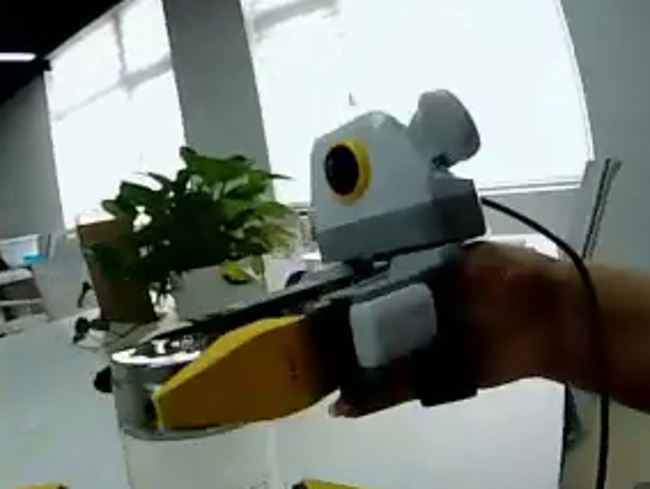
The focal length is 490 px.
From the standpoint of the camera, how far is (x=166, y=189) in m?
0.94

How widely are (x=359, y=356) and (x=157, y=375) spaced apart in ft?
0.21

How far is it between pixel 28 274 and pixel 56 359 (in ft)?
7.67

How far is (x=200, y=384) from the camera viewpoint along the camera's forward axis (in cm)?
12.2

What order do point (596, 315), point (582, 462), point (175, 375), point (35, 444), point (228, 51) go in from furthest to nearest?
point (228, 51) → point (582, 462) → point (35, 444) → point (596, 315) → point (175, 375)

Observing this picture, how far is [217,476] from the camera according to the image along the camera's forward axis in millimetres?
135

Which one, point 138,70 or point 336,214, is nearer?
point 336,214

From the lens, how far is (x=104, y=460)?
43.6 centimetres

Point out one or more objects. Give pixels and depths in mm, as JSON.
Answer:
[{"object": "potted plant", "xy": [200, 216], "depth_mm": 902}]

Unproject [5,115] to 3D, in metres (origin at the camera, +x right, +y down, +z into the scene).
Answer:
(-3.314, -1.476, 4.229)

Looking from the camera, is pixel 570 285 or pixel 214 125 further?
pixel 214 125

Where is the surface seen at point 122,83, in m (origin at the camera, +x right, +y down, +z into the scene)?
(-1.478, -1.265, 3.325)

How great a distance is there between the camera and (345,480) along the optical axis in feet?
1.29

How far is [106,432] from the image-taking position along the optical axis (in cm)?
50.0

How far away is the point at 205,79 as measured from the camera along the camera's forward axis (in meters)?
2.87

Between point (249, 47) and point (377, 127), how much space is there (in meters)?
2.73

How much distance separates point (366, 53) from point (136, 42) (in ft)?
6.02

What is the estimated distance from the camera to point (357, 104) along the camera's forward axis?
97.89 inches
